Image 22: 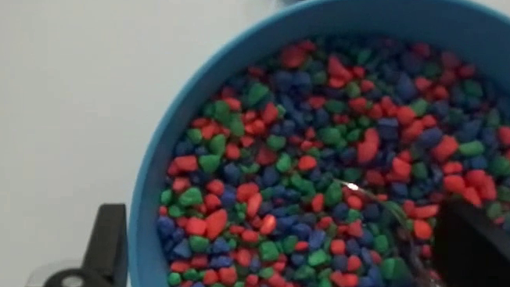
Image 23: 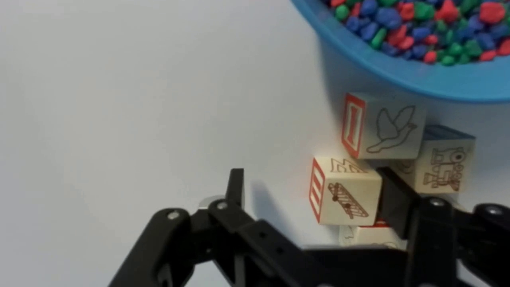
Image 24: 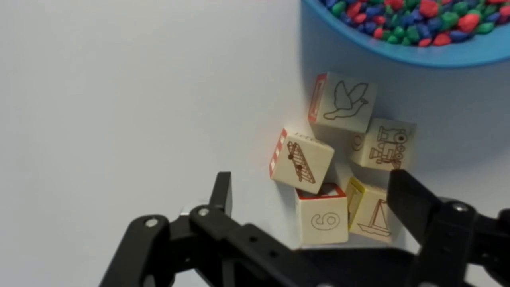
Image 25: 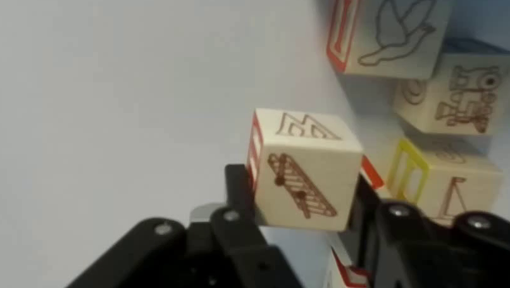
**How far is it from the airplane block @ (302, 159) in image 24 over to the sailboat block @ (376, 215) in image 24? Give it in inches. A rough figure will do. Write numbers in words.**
Two inches.

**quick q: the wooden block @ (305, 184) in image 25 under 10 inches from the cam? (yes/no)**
Yes.

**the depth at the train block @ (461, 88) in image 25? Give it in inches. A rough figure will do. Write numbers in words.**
Seven inches.

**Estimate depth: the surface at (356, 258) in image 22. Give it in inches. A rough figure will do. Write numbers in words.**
Nine inches.

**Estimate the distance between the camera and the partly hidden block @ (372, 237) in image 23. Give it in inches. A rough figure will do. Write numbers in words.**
Six inches.

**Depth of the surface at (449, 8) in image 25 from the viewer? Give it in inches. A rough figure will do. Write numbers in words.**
Six inches.

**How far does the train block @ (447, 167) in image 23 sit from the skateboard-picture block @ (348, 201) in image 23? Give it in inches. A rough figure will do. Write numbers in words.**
Two inches.

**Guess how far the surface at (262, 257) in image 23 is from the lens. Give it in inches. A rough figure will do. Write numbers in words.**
Three inches.

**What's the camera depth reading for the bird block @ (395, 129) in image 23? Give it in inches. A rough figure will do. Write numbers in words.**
Six inches.

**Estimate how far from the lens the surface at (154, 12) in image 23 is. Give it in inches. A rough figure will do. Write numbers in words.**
Six inches.

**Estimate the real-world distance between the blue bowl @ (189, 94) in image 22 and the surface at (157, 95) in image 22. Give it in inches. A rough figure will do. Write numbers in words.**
Three inches.

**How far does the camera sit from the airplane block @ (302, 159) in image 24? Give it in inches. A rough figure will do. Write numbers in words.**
Seven inches.

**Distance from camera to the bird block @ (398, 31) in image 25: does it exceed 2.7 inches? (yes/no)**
Yes.

